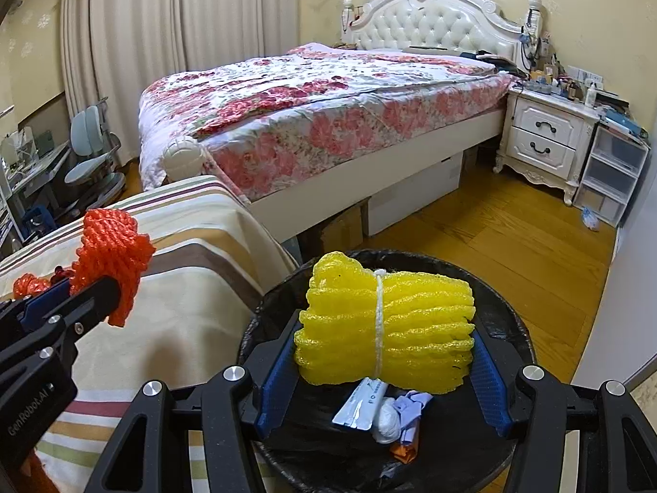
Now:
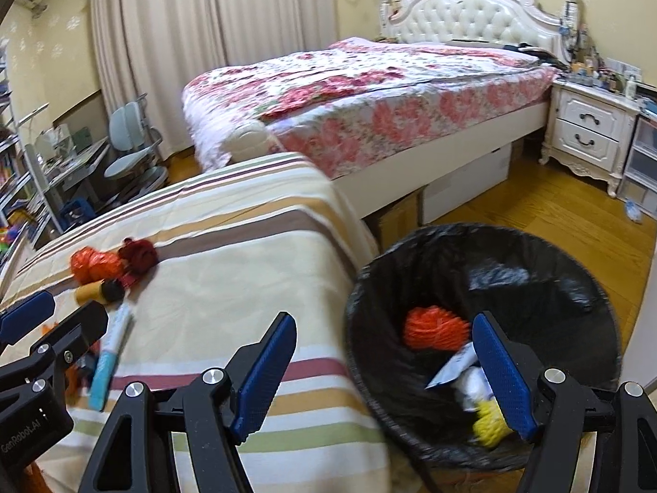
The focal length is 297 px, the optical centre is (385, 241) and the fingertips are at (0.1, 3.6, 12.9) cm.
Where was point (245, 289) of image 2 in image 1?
[141, 325]
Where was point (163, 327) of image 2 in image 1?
[81, 356]
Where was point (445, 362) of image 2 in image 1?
[351, 394]
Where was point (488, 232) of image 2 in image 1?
[398, 259]
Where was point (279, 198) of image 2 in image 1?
[184, 229]
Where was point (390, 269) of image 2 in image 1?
[290, 299]
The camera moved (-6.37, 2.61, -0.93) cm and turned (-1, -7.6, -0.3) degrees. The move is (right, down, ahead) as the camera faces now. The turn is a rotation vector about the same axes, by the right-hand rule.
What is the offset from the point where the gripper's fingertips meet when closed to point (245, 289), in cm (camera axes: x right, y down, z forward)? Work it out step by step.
Match in image 1: (141, 325)
Lens distortion: too large to triangulate
Depth by eye ~ 20.0 cm
Right of the camera ~ -10.3 cm
Down from the camera ~ 3.5 cm
From the fingertips = (right, down, depth) - fingertips = (-10.3, 3.5, 20.0) - (0.1, 3.6, 12.9) = (-10.4, -0.1, 7.1) cm
Between the fingers? no
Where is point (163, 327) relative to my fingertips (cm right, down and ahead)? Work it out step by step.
Match in image 1: (81, 356)
Lens distortion: too large to triangulate
Depth by eye ~ 17.1 cm
Right of the camera ~ -16.7 cm
Down from the camera ~ 6.5 cm
From the fingertips = (right, down, depth) - fingertips = (-16.7, 6.5, 17.1) - (0.1, 3.6, 12.9) = (-16.8, 2.9, 4.2) cm
Between the fingers? no
